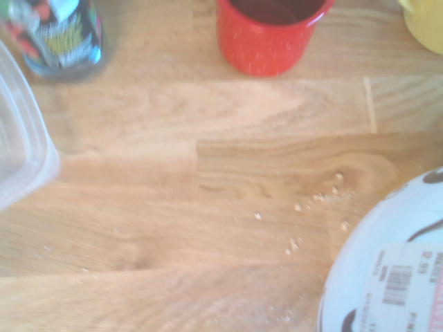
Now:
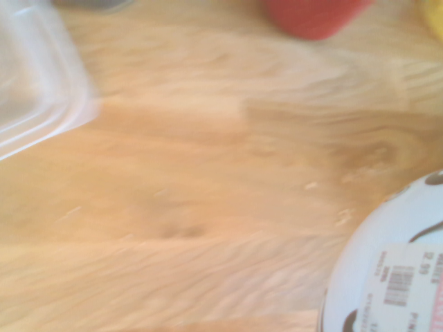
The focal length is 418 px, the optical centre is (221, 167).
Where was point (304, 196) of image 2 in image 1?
[252, 226]
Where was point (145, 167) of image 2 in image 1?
[104, 209]
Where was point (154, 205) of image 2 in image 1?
[110, 240]
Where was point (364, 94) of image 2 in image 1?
[324, 121]
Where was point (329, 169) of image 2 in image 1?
[281, 198]
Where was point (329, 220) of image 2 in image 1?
[279, 247]
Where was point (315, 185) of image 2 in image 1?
[265, 214]
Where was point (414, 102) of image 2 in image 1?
[387, 121]
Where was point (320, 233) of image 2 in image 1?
[267, 260]
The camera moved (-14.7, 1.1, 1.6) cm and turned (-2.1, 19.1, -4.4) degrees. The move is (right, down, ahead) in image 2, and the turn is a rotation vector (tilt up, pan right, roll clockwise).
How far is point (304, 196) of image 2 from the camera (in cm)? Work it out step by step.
Same point in image 1: (252, 226)
Lens distortion: small
Corrected for the turn = (252, 226) rotated by (2.1, -19.1, 4.4) degrees = (106, 209)
Disparity in x = 106 - 304 = -198 px
Pixels from centre = 106 - 221 = -115 px
Depth = (focal length × move right - pixels from centre × move ahead) / disparity = (418 × (-14.7) - (-115) × 1.6) / (-198) = (-6144.6 - (-184)) / (-198) = -5960.6 / (-198) = 30.1 cm
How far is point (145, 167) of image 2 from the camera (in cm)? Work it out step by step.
Same point in image 1: (104, 209)
Lens distortion: small
Corrected for the turn = (104, 209) rotated by (2.1, -19.1, 4.4) degrees = (-71, 183)
Disparity in x = -71 - 145 = -216 px
Pixels from centre = -71 - 221 = -292 px
Depth = (focal length × move right - pixels from centre × move ahead) / disparity = (418 × (-14.7) - (-292) × 1.6) / (-216) = (-6144.6 - (-467.2)) / (-216) = -5677.4 / (-216) = 26.3 cm
